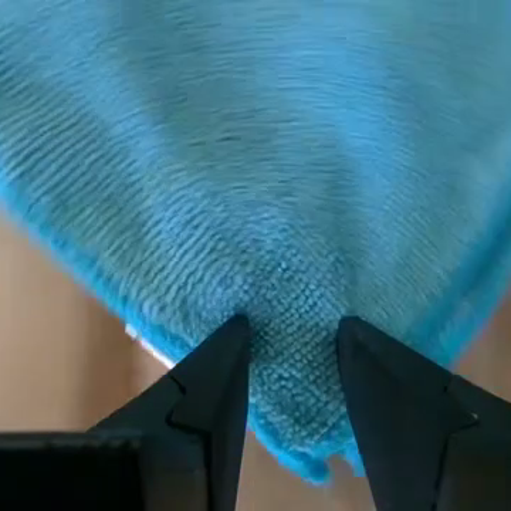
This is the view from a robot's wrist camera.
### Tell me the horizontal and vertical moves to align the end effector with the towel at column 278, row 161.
5 millimeters to the left / 40 millimeters up

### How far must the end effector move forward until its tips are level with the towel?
18 millimeters

